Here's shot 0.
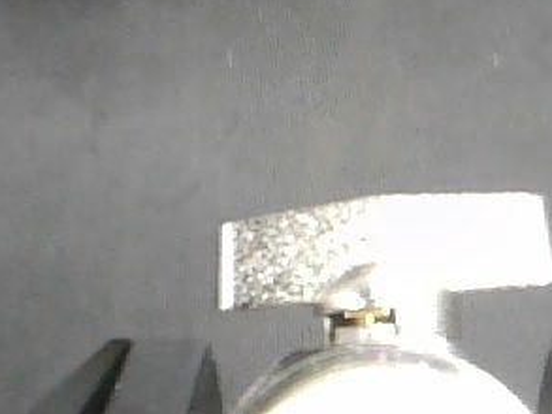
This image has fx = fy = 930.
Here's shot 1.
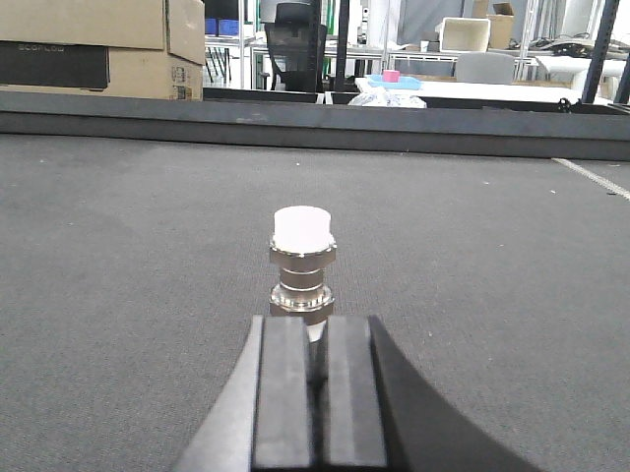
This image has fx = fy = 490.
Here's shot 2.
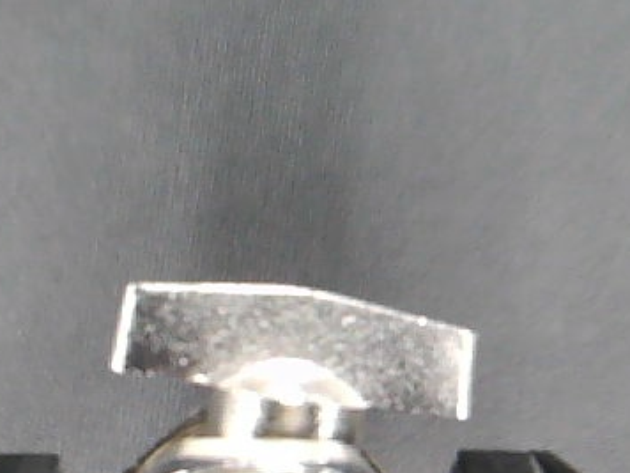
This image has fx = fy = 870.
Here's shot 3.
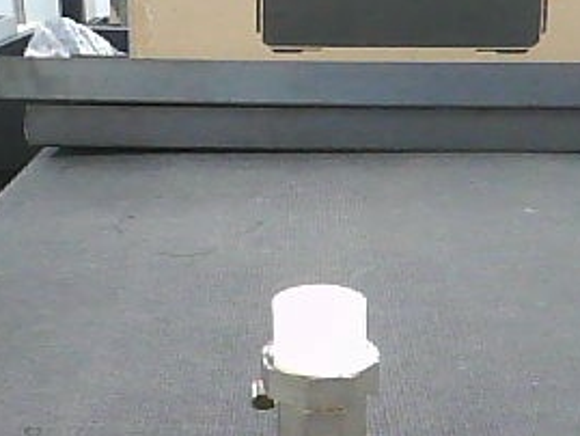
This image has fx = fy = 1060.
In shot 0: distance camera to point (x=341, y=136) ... 635 mm
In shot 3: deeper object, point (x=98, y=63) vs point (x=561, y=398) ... Point (x=98, y=63)
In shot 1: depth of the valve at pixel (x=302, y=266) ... 332 mm
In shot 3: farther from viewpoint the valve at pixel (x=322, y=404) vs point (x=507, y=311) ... Point (x=507, y=311)
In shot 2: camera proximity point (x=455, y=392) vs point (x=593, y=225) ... Point (x=455, y=392)
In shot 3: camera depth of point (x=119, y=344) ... 532 mm
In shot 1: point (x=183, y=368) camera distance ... 345 mm
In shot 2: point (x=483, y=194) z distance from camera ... 345 mm
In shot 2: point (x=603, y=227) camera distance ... 346 mm
